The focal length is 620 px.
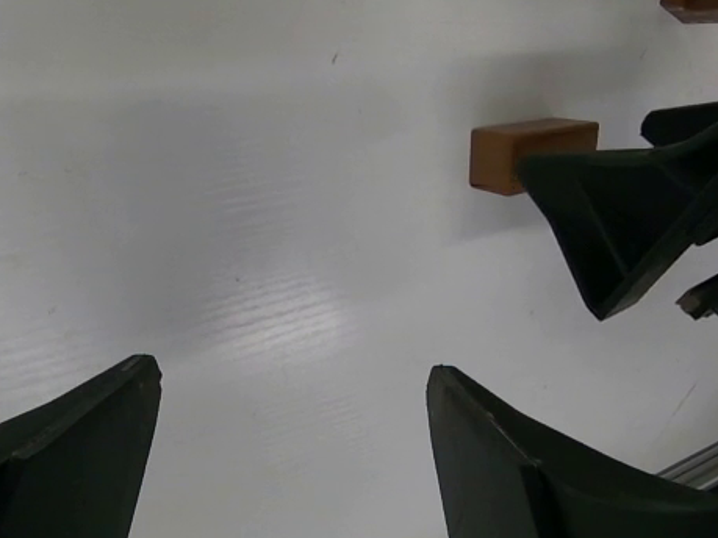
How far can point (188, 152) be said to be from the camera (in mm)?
246

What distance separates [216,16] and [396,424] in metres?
0.233

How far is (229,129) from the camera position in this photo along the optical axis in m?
0.252

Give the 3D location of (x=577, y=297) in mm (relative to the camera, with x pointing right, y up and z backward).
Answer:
(141, -19, -408)

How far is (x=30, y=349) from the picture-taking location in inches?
9.17

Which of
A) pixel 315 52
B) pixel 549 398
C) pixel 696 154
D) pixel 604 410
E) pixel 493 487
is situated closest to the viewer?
pixel 493 487

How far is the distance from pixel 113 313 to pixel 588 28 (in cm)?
28.4

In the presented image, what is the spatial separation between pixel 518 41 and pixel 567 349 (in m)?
0.203

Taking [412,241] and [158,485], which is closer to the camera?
[158,485]

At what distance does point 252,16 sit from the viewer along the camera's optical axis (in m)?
0.245

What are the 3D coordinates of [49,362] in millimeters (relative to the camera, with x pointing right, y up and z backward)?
(-125, -37, -238)

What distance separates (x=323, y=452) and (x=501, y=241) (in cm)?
15.4

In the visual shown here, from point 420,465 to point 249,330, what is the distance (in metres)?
0.156

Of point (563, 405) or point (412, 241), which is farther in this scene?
point (563, 405)

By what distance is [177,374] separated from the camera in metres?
0.270

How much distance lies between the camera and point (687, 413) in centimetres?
53.5

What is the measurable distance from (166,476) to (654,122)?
0.294m

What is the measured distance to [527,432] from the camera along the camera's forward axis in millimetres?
98

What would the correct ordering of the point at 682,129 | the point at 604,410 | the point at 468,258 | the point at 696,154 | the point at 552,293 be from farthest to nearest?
1. the point at 604,410
2. the point at 552,293
3. the point at 468,258
4. the point at 682,129
5. the point at 696,154

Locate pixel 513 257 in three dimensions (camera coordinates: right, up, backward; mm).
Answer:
(89, 6, -364)

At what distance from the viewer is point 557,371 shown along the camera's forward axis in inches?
16.54

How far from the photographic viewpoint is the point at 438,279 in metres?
0.338

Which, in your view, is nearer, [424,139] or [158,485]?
[158,485]
